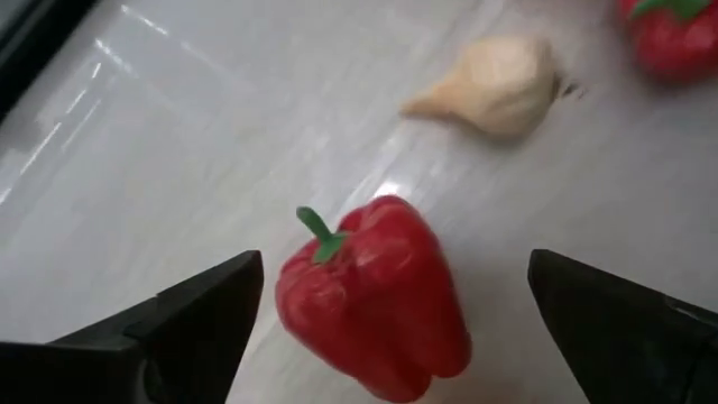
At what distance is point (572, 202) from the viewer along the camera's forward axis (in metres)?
0.179

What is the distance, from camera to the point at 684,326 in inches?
2.43

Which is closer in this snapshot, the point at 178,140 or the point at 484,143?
the point at 484,143

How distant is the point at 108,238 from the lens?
0.717 ft

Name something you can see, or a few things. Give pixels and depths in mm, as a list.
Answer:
- small red pepper (376, 297): 117 mm
- garlic (493, 83): 154 mm

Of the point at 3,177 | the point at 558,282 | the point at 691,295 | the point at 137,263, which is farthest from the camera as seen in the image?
the point at 3,177

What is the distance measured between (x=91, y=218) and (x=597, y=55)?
303 mm

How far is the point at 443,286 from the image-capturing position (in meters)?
0.125

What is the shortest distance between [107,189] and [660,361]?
10.50 inches

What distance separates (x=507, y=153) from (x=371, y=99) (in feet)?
0.256

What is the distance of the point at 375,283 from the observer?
0.116m

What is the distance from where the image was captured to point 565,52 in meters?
0.187

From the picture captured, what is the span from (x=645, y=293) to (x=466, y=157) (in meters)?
0.123

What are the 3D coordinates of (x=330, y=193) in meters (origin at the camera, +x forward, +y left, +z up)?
(0.199, 0.018, 0.007)

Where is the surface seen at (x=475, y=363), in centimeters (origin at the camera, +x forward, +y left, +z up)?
(17.8, -5.5, -7.8)

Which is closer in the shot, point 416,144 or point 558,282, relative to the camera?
point 558,282

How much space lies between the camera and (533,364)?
0.174m

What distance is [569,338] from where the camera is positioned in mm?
88
